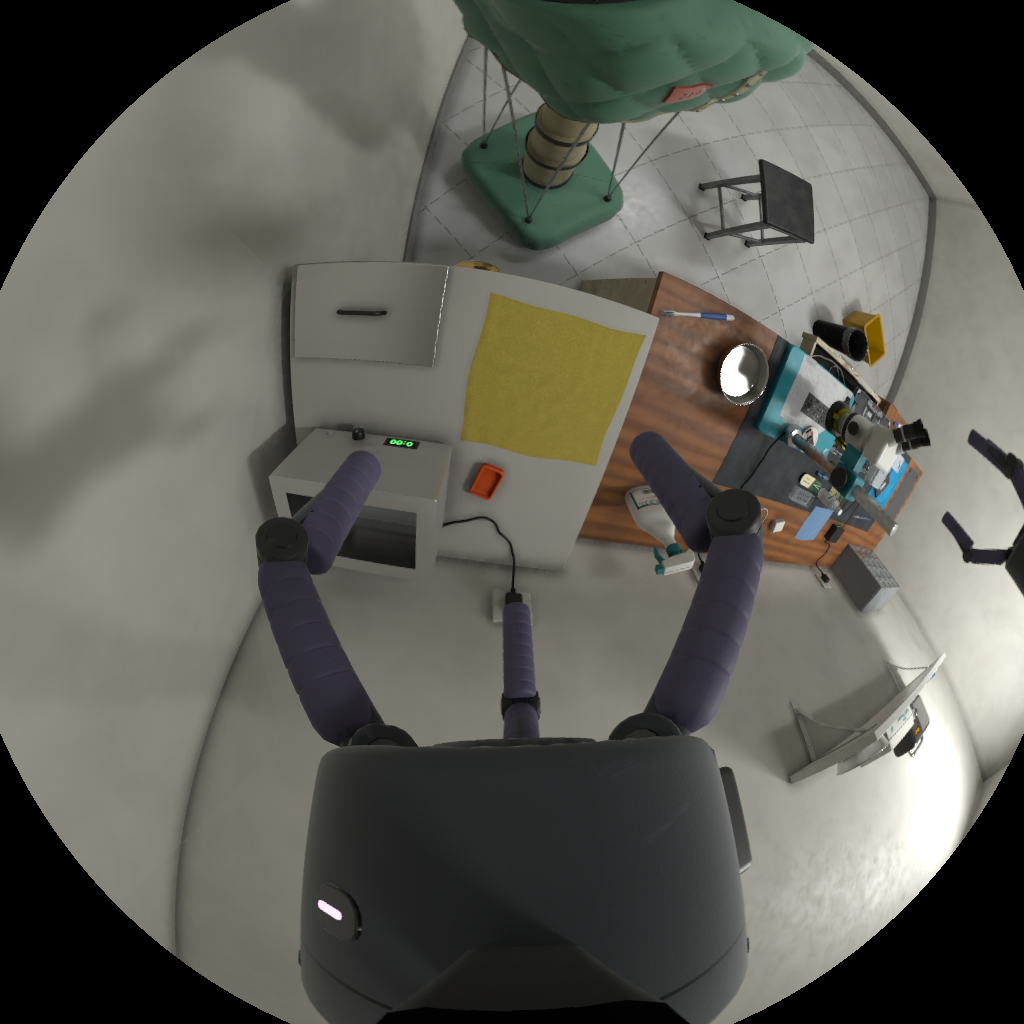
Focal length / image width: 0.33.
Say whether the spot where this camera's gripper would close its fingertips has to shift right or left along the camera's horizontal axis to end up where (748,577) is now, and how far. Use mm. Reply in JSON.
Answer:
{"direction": "right", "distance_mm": 49}

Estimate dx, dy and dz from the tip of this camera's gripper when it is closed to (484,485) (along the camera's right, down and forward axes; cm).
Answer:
(-5.2, -5.3, 51.3)

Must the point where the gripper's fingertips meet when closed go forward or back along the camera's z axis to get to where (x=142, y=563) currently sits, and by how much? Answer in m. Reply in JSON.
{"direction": "forward", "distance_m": 0.098}

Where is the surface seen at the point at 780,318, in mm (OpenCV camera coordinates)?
(1359, -979, 1113)

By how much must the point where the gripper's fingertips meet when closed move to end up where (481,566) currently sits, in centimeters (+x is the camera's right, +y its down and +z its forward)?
(-7.0, 12.4, 64.1)

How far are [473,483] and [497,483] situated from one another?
0.04 meters

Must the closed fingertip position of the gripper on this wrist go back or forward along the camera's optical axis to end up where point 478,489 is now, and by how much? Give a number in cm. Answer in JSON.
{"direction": "forward", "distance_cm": 51.9}

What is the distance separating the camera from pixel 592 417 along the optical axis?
566 millimetres

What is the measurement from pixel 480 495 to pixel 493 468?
0.07 m

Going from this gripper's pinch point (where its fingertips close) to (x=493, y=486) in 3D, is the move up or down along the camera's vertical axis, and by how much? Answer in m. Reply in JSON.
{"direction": "up", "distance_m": 0.052}

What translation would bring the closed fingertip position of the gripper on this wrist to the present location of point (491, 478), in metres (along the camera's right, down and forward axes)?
(-0.038, -0.066, 0.504)

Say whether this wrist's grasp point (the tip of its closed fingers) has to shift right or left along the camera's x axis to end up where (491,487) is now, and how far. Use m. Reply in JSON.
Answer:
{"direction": "left", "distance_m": 0.038}

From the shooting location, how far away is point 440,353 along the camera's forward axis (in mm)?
492

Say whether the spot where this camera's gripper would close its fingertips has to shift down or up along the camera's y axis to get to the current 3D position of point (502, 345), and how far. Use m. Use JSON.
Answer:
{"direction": "up", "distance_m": 0.266}

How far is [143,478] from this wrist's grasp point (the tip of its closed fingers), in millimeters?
448

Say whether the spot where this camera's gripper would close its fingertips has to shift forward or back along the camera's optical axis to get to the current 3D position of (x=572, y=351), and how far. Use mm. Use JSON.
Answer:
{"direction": "forward", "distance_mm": 364}

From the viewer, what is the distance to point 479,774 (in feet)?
0.10

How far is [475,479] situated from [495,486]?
0.04 meters

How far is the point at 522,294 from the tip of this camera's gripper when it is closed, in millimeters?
454

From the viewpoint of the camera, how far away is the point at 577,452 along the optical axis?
23.99 inches
